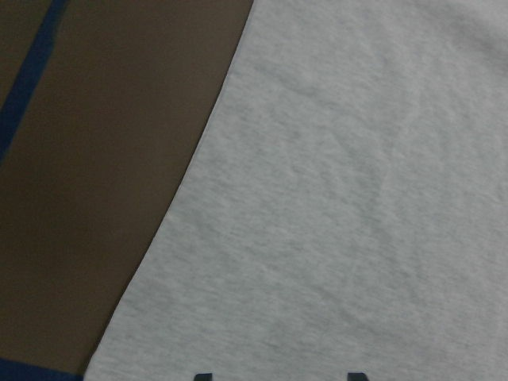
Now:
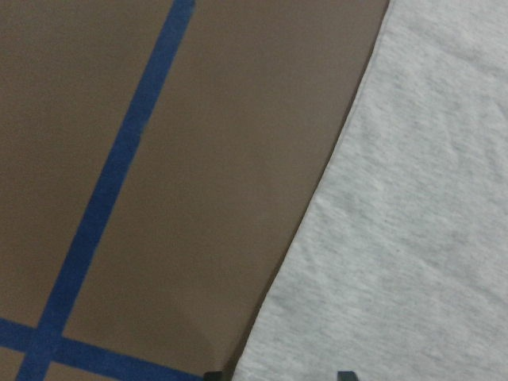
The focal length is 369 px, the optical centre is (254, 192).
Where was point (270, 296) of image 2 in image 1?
[123, 300]
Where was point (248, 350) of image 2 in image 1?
[102, 347]
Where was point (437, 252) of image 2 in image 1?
[276, 258]
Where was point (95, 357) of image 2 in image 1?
out of view
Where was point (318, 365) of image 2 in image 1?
[168, 357]
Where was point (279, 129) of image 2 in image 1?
[136, 157]
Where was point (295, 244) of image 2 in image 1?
[148, 255]
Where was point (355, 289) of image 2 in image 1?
[203, 291]
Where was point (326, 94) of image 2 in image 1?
[180, 126]
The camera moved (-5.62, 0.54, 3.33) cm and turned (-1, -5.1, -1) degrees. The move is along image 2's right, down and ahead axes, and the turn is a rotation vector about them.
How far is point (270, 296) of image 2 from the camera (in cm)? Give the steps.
In image 1: (123, 300)
Lens distortion: small
With the camera's turn undone = (123, 300) rotated by (1, 5.1, 1) degrees = (158, 288)
Shift in x = 158 - 270 = -112 px
Pixels from centre = 158 - 254 = -96 px
Depth = (focal length · move right - pixels from centre · move ahead) / shift = (369 · (-5.62) - (-96) · 3.33) / (-112) = (-2073.78 - (-319.68)) / (-112) = -1754.1 / (-112) = 15.7 cm
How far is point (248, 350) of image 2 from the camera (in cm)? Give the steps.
In image 1: (102, 347)
Lens distortion: small
With the camera's turn undone = (102, 347) rotated by (1, 5.1, 1) degrees = (138, 332)
Shift in x = 138 - 248 = -110 px
Pixels from centre = 138 - 254 = -116 px
Depth = (focal length · move right - pixels from centre · move ahead) / shift = (369 · (-5.62) - (-116) · 3.33) / (-110) = (-2073.78 - (-386.28)) / (-110) = -1687.5 / (-110) = 15.3 cm
